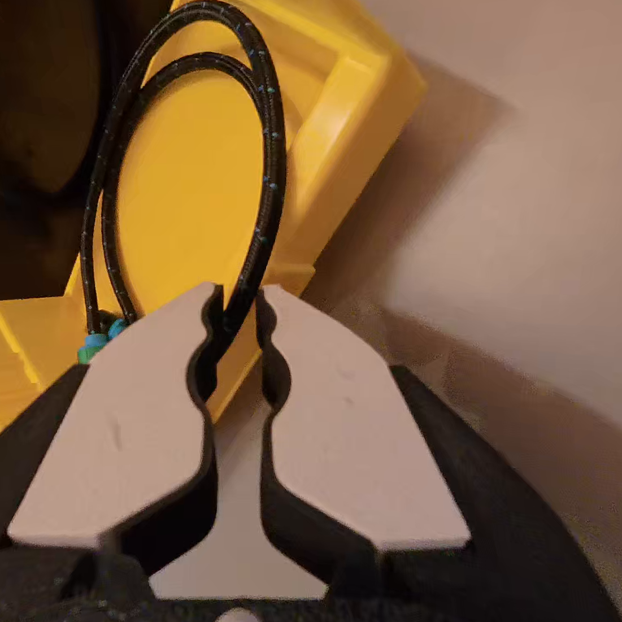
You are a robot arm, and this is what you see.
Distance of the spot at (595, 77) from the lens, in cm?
14.2
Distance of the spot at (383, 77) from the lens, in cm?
11.8
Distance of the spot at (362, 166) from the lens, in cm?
13.9
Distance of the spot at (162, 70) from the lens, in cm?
20.7
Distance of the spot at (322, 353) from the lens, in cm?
9.9
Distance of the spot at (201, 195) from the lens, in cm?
21.1
